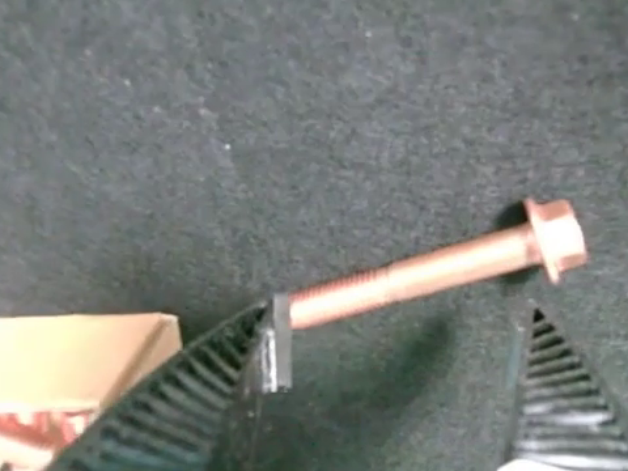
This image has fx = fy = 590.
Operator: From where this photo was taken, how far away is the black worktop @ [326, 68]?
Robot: 0.129 m
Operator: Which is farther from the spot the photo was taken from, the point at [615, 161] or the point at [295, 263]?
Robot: the point at [295, 263]
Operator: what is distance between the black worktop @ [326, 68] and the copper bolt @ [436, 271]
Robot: 0.055 m
